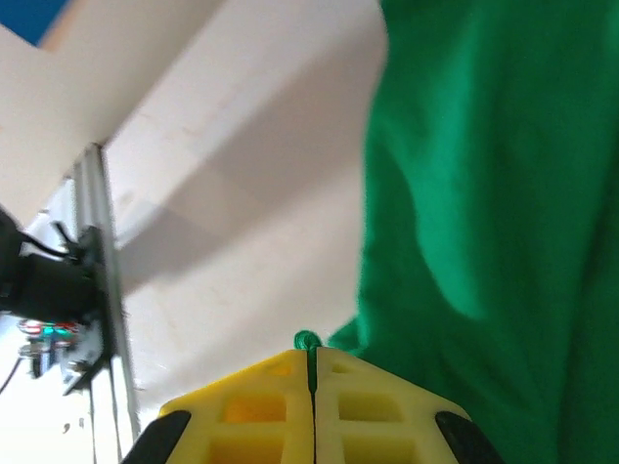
Let me know how far beyond the spot at pixel 570,60 the spot at pixel 264,224 sits along the viewing direction.
A) 64 mm B) 114 mm
=> B
Length of the straight line joining the spot at pixel 264,224 and the spot at pixel 262,297?
A) 58 mm B) 99 mm C) 20 mm D) 34 mm
=> A
Tell me how far into the scene the spot at pixel 522,208 sits, measured from the camera.
A) 303 mm B) 562 mm C) 164 mm
=> C
How far back from the lens is the spot at pixel 220,406?
A) 227 mm B) 65 mm C) 122 mm
=> B
What depth would a depth sensor at the camera report for the spot at pixel 262,297?
A) 261 mm B) 511 mm C) 68 mm D) 134 mm
=> A
